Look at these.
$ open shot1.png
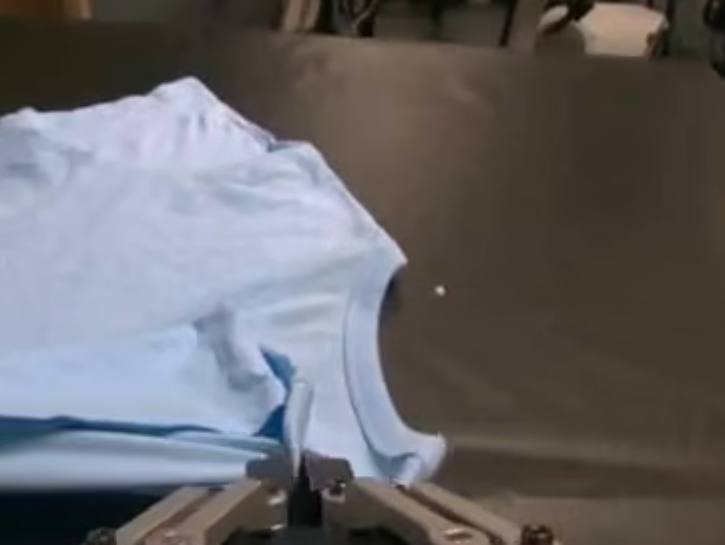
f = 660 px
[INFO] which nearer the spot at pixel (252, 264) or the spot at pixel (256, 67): the spot at pixel (252, 264)
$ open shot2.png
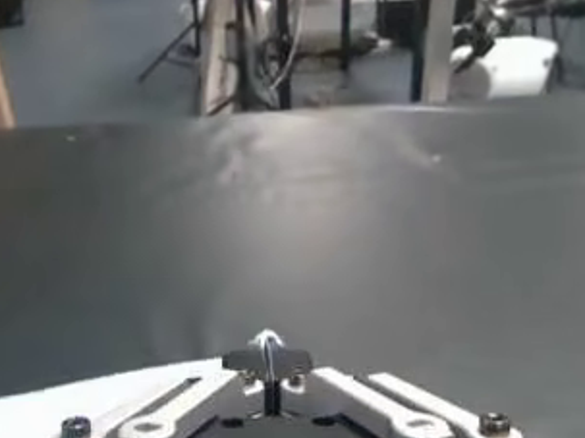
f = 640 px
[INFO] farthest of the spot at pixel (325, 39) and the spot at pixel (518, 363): the spot at pixel (325, 39)
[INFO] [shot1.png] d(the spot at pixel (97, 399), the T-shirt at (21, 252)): 11.8 cm
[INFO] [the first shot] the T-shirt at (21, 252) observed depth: 31.5 cm
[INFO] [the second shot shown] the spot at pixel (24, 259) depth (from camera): 34.9 cm
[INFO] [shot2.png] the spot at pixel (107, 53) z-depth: 375.1 cm
